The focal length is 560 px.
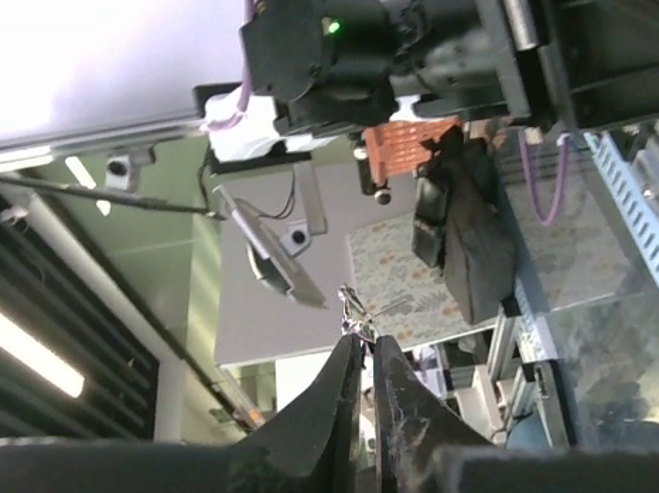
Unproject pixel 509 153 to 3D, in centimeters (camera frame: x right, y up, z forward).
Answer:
(25.5, 13.2, 77.0)

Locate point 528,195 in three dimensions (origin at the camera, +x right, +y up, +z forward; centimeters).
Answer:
(26.1, 6.7, 71.2)

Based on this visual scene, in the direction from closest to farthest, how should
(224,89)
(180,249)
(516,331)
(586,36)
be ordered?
(586,36)
(224,89)
(516,331)
(180,249)

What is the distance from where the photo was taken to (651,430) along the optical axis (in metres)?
0.453

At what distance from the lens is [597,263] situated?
20.32 inches

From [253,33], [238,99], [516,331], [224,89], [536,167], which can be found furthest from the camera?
[516,331]

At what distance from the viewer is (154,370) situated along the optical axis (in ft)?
15.068

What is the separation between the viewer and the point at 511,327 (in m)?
0.848

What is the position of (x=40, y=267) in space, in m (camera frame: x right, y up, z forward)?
(-1.706, -0.127, 3.388)

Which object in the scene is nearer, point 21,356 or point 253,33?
point 253,33

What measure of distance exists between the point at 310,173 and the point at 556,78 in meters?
0.671

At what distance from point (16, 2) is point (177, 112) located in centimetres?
23.3

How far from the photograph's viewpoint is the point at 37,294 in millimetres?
3353

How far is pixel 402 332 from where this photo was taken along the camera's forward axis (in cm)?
233.8

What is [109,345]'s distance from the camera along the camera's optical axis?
160.53 inches

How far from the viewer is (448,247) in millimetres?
852

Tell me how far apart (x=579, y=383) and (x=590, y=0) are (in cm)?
49.3

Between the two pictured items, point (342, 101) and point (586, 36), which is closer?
point (586, 36)

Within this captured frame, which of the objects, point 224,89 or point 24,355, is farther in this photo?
point 24,355

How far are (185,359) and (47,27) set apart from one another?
435.9 cm

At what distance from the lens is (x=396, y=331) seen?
235.2 centimetres

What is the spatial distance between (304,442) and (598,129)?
251 millimetres

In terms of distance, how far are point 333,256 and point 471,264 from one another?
1.900m
